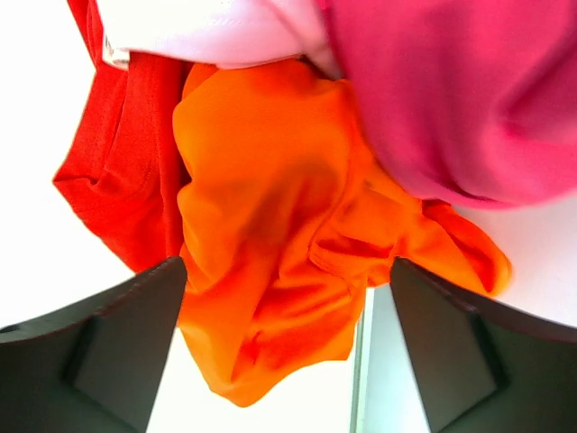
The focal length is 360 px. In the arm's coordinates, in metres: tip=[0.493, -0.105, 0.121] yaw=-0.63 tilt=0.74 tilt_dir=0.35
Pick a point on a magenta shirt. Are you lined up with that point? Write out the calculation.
Magenta shirt: pixel (465, 83)
Going straight down, the gripper lands at: (263, 247)
Gap right in the picture ≈ 0.039 m
Gap up in the picture ≈ 0.068 m
Picture right, in the arm's axes = (cos(yaw), sin(yaw)) = (cos(-0.63), sin(-0.63)) = (0.808, -0.589)
Picture up, in the arm's axes = (-sin(yaw), cos(yaw)) = (0.589, 0.808)
Move = gap right × picture right + gap up × picture up = 0.039 × (0.808, -0.589) + 0.068 × (0.589, 0.808) = (0.072, 0.032) m
Target = tip + move = (0.493, -0.105) + (0.072, 0.032) = (0.565, -0.073) m
Distance to move = √(0.072² + 0.032²) = 0.079 m
Lined up (within 0.02 m)? 0.079 ≥ 0.02, so no
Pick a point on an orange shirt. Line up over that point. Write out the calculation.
Orange shirt: pixel (297, 223)
Going straight down, the gripper lands at: (263, 247)
Gap right in the picture ≈ 0.015 m
Gap up in the picture ≈ 0.011 m
Picture right, in the arm's axes = (cos(yaw), sin(yaw)) = (cos(-0.63), sin(-0.63)) = (0.808, -0.589)
Picture up, in the arm's axes = (-sin(yaw), cos(yaw)) = (0.589, 0.808)
Move = gap right × picture right + gap up × picture up = 0.015 × (0.808, -0.589) + 0.011 × (0.589, 0.808) = (0.019, 0.000) m
Target = tip + move = (0.493, -0.105) + (0.019, 0.000) = (0.512, -0.105) m
Distance to move = √(0.019² + 0.000²) = 0.019 m
Lined up already (within 0.02 m)? 0.019 < 0.02, so yes
